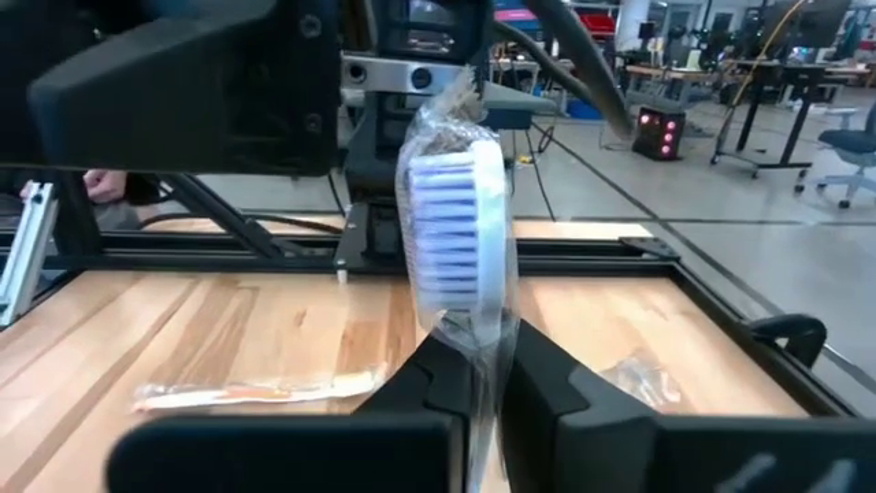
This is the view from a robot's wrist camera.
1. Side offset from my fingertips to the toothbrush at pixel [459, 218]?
0.7 cm left
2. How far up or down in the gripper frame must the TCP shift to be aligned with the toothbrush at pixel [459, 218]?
3.2 cm up
